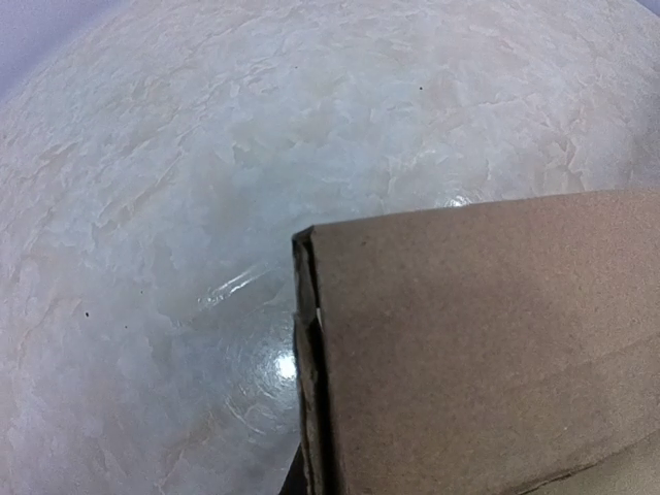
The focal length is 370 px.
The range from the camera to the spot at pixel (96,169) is 227 mm.
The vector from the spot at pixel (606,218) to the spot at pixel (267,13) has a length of 319 mm.
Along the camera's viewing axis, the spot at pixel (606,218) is 60 mm out.
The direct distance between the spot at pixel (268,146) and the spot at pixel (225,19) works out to 175 mm.
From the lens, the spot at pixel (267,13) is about 277 mm away.
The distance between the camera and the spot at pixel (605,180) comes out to 186 mm.
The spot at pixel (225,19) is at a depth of 282 mm.
